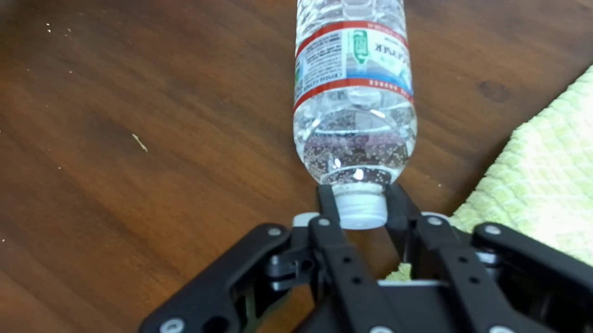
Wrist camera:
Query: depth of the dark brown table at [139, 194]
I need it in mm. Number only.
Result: 197
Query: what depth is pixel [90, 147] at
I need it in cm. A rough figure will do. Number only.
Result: 21
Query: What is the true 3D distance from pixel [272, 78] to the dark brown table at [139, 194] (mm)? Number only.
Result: 112
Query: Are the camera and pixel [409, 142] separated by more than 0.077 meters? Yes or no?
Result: yes
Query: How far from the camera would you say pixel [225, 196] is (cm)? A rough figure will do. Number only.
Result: 20
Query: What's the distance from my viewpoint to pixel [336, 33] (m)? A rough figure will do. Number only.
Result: 0.17
